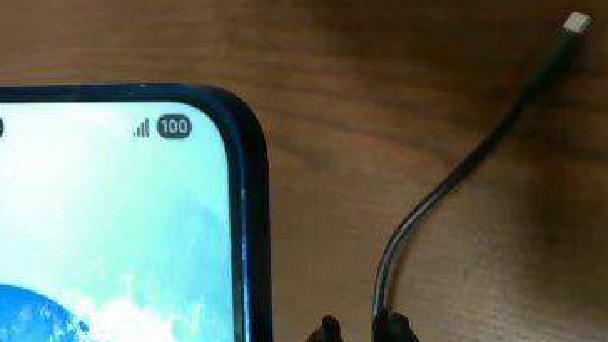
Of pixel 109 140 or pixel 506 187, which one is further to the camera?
pixel 506 187

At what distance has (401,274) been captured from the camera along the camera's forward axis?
0.236 meters

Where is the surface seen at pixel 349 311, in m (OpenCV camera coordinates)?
(0.022, 0.067, 0.257)

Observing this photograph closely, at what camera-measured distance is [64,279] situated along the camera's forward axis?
8.4 centimetres

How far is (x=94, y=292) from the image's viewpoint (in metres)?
0.082

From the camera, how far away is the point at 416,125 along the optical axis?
231mm

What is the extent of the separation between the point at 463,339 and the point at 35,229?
0.584ft

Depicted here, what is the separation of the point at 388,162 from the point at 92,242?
17.4cm

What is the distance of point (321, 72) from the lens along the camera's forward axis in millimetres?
270

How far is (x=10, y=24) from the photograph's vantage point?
1.851ft

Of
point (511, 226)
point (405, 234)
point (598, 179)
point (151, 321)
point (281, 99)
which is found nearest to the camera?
point (151, 321)

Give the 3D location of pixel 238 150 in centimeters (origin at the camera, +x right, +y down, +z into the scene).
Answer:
(-0.9, -0.3, 7.5)

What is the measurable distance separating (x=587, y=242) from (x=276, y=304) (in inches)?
6.47

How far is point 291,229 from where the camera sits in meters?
0.284

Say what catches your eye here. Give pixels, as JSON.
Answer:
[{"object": "charger cable", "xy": [488, 147]}]

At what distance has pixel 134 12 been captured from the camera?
0.396 meters
